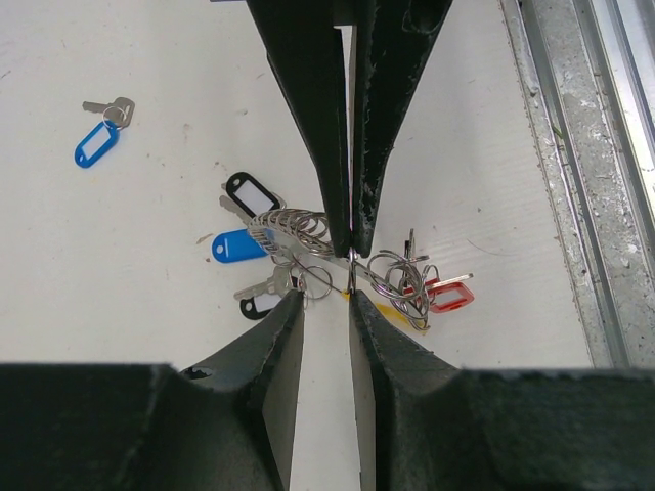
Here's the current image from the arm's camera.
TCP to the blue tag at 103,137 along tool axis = 197 millimetres.
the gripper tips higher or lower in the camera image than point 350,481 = Higher.
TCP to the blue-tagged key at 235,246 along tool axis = 103 millimetres.
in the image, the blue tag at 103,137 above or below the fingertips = Above.
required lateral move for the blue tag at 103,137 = Left.
